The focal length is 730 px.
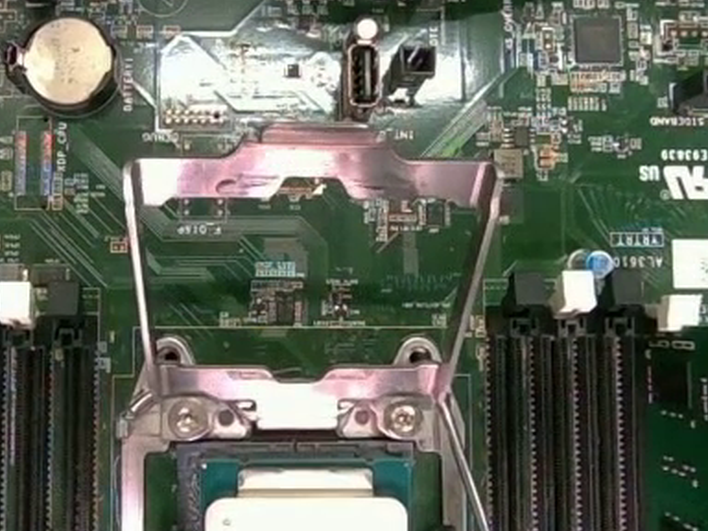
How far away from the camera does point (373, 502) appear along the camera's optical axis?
153 mm

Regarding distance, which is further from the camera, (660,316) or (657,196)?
(657,196)

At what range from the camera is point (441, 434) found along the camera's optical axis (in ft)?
0.543

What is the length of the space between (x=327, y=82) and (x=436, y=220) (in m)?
0.040

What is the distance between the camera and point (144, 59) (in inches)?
6.44

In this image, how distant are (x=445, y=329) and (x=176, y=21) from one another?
0.094m

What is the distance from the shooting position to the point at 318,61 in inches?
6.68

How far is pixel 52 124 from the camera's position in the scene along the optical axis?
0.159 metres

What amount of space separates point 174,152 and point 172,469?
2.78 inches

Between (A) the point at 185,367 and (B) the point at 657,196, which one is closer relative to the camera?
(A) the point at 185,367

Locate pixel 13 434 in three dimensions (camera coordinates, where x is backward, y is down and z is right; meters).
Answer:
(-0.151, 0.037, -0.074)

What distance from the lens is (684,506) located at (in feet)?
0.506

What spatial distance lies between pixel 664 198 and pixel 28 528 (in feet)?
0.531

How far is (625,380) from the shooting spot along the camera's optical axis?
16.9cm

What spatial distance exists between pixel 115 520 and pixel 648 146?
0.148 meters

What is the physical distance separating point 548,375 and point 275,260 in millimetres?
66

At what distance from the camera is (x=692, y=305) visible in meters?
0.156

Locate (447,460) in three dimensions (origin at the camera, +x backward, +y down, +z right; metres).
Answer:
(-0.165, 0.043, 0.020)

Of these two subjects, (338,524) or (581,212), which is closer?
(338,524)

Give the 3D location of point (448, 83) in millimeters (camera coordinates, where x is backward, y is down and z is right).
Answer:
(-174, -42, 22)

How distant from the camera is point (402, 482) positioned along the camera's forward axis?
0.158 meters
